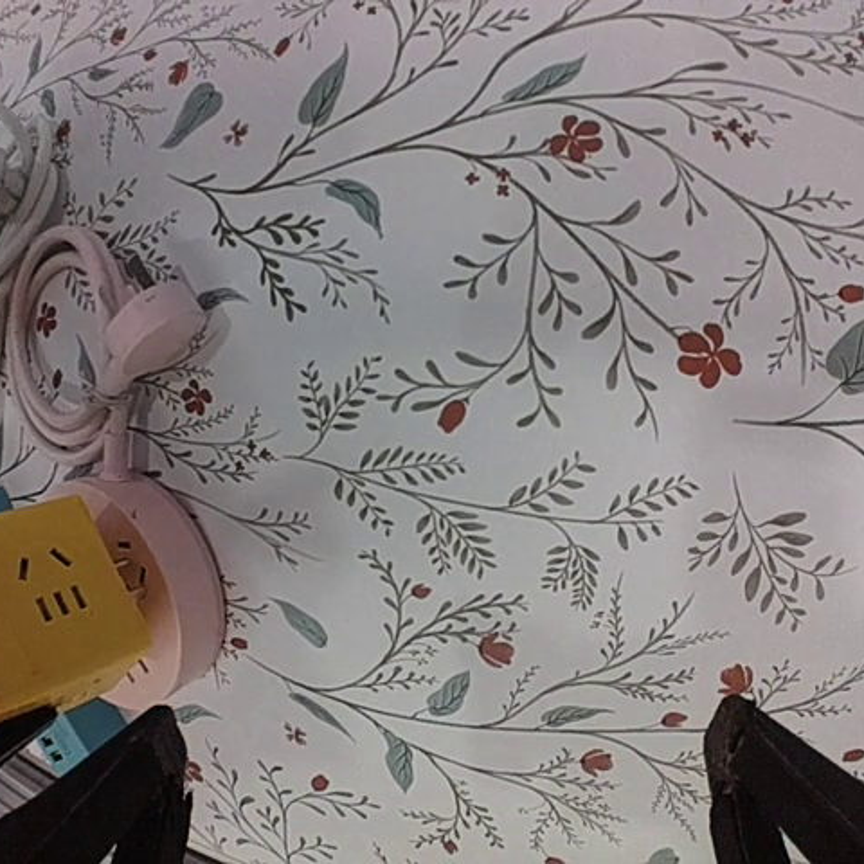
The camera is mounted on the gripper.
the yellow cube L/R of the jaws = left
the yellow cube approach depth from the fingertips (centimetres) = 4.9
